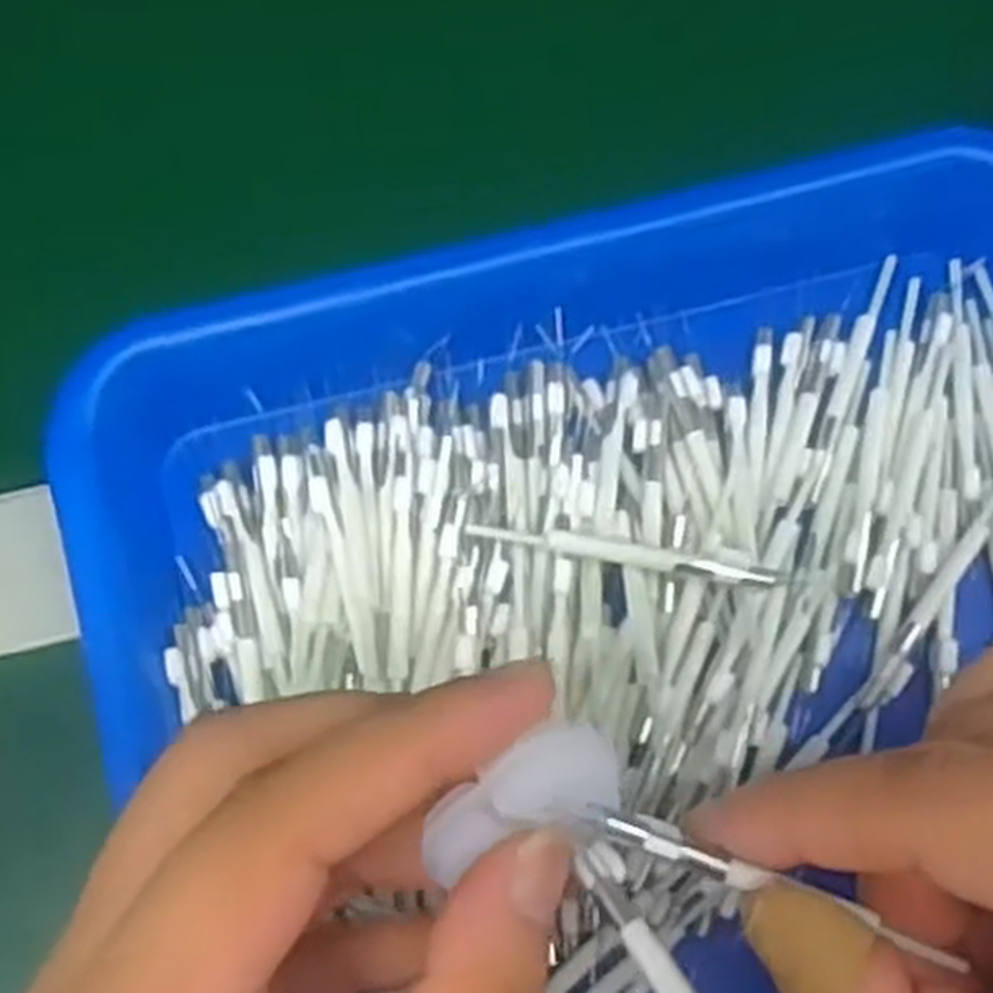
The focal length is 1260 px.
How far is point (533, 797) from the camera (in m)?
0.20
